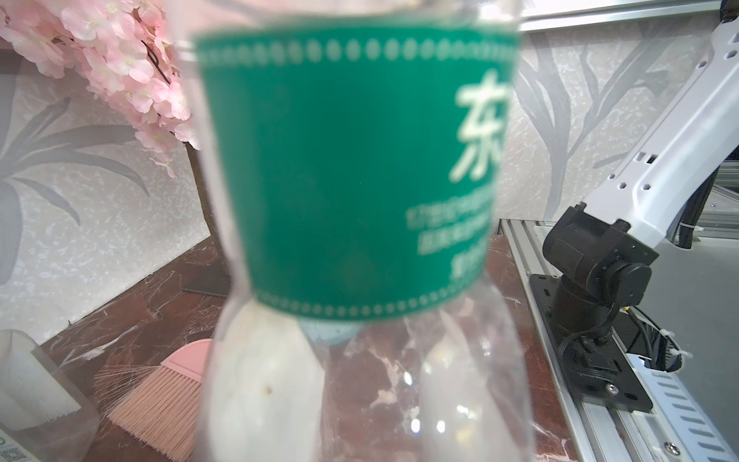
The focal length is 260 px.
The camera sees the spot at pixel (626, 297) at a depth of 26.6 cm.
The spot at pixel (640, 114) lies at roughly 48.2 cm from the camera.
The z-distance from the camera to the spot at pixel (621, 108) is 48.5 cm.
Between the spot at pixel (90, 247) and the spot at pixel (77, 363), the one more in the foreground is the spot at pixel (77, 363).
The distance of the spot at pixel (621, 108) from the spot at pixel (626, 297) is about 41.3 cm.
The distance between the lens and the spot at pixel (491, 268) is 48.1 cm.
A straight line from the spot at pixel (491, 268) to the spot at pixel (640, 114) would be 38.8 cm long.
